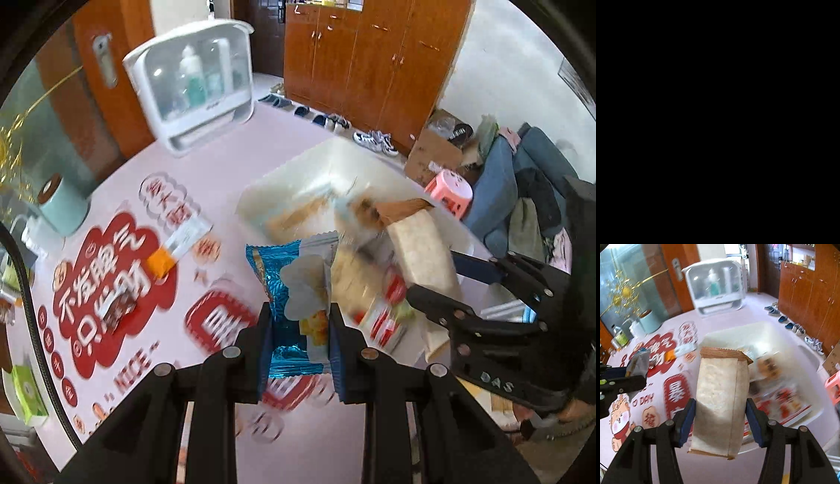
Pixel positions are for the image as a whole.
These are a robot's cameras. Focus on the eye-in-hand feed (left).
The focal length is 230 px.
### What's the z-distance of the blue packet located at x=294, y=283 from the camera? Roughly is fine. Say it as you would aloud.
Eleven centimetres

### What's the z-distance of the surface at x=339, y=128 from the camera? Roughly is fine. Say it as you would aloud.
One hundred sixty-two centimetres

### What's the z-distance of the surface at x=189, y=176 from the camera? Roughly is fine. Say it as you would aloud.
Forty-three centimetres

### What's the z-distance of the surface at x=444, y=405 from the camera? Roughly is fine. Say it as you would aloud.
Five centimetres

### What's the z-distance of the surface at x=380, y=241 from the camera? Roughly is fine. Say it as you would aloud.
Thirty-four centimetres

